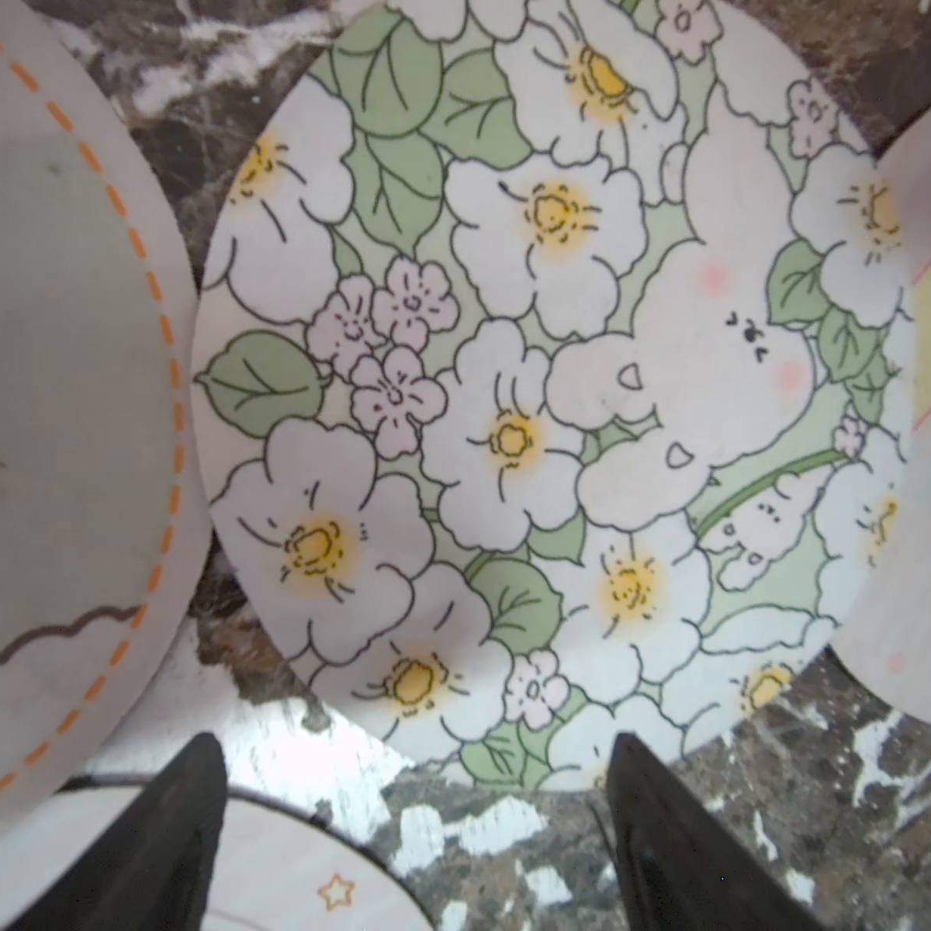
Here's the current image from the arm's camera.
Q: How far to the left or right of where the gripper is pointing is the floral coaster at pixel (x=556, y=327)?
A: Roughly 0.03 m right.
Q: In the direction the gripper is pointing, how far off is the floral coaster at pixel (x=556, y=327)?
A: 0.06 m in the pointing direction.
Q: Gripper vs the floral coaster at pixel (x=556, y=327) in the camera picture: move up or move down to point straight at it?
A: Up, toward the floral coaster at pixel (x=556, y=327).
